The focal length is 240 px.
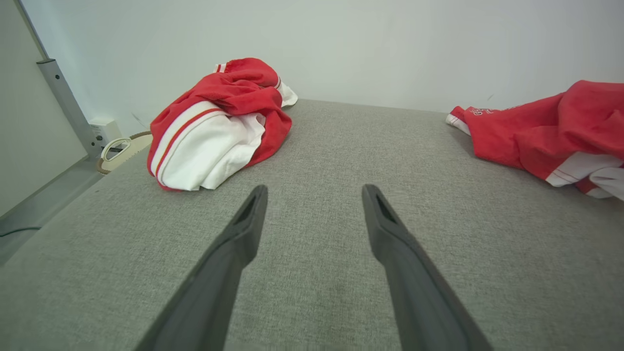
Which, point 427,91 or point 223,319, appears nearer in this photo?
point 223,319

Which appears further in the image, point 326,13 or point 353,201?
point 326,13

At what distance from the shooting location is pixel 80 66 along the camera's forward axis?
671 mm

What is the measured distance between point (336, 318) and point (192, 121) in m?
0.202

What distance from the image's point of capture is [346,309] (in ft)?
0.494

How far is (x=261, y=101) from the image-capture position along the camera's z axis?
24.7 cm

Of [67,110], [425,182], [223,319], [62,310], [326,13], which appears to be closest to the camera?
[223,319]

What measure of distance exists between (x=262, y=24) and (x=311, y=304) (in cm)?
61.3

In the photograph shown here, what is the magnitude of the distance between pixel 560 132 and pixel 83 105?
3.469 ft

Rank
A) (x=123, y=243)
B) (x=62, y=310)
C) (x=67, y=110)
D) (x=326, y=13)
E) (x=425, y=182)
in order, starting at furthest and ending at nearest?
(x=67, y=110) > (x=326, y=13) > (x=425, y=182) > (x=123, y=243) > (x=62, y=310)

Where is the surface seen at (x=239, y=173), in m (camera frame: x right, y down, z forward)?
(-0.073, -0.014, 0.241)

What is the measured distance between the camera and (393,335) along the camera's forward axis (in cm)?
13.9

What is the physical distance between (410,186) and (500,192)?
0.085 metres

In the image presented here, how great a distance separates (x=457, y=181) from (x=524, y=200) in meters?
0.059

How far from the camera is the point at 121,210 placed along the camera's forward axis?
0.210 m

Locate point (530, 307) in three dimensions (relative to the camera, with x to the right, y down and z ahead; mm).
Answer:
(146, 80, 147)

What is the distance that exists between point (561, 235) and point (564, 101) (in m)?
0.142

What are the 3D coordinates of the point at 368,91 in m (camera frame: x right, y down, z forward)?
(0.142, -0.234, 0.576)

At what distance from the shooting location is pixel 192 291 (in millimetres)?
62

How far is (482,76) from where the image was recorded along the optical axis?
1.680 ft

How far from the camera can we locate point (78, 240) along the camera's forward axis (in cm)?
18.8

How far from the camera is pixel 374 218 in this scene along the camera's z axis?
0.282 feet

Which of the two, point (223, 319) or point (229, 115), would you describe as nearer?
point (223, 319)
